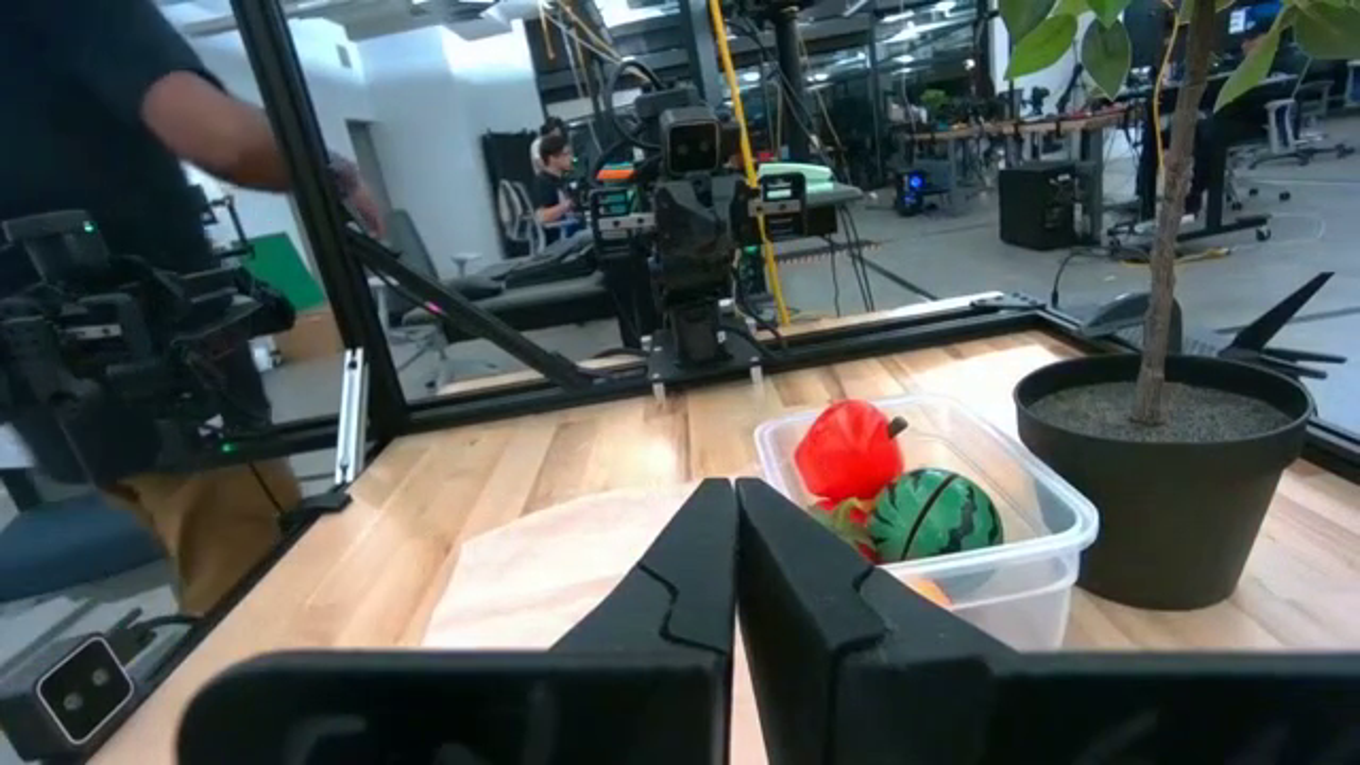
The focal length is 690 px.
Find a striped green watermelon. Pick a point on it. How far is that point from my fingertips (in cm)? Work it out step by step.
Where the fingertips would meet: at (741, 505), depth ≈ 10.9 cm
Striped green watermelon: at (931, 519), depth ≈ 32.0 cm
Ahead = object depth - fingertip depth = 32.0 - 10.9 = 21.1 cm
Right of the fingertips ≈ 10.9 cm
Down from the fingertips ≈ 4.3 cm
Straight-line distance = √(ahead² + right² + down²) = √(21.1² + 10.9² + 4.3²) = 24.1 cm
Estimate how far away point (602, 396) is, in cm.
77.4
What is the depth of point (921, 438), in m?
0.421
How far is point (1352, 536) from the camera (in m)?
0.364
